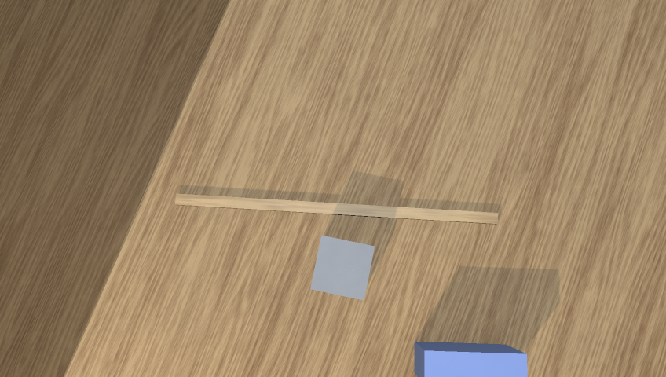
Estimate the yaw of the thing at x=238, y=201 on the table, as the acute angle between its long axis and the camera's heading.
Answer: 88 degrees
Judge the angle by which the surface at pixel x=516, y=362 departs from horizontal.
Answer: 0 degrees
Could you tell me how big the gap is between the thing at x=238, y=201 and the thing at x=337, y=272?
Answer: 17 millimeters
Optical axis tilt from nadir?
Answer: 8 degrees
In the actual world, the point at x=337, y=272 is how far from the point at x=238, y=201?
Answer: 92 millimeters
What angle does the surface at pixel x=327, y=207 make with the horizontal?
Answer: 0 degrees
